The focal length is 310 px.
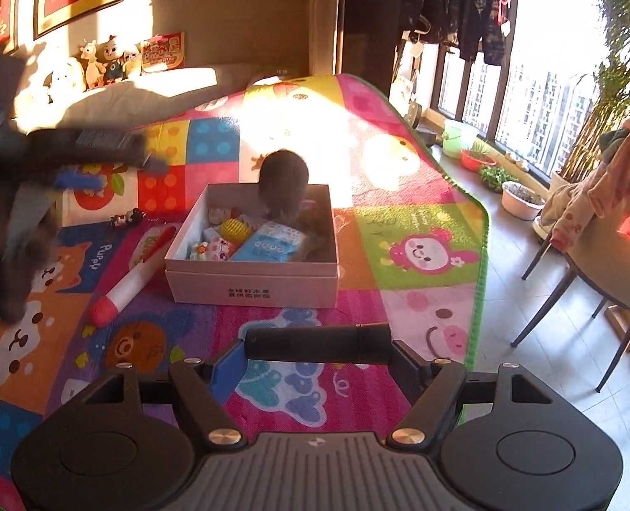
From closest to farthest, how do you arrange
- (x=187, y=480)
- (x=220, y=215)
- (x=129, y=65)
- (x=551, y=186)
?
(x=187, y=480), (x=220, y=215), (x=129, y=65), (x=551, y=186)

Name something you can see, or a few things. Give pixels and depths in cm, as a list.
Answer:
- colourful play mat (395, 223): 50.8 cm
- red cap (105, 312): 30.9 cm

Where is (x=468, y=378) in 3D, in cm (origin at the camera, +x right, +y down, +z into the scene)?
(4.8, 3.8, 8.3)

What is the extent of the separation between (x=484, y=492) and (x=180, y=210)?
1.892 feet

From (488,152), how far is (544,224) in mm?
1726

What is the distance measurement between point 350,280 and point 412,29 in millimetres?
1661

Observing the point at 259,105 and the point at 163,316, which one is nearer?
the point at 163,316

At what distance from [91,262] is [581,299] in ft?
6.37

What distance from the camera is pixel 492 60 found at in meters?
1.43

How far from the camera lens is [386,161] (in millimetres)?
572

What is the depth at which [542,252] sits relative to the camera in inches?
45.04

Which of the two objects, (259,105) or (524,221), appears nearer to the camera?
(259,105)

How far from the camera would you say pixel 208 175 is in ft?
1.73

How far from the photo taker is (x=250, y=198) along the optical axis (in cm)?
48.0

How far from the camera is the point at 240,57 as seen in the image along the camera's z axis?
1.33 meters

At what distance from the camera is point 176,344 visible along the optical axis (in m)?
0.32

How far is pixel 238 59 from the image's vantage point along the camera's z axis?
133.4 centimetres

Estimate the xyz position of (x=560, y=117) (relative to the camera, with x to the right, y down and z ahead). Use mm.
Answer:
(1952, -1140, 1720)
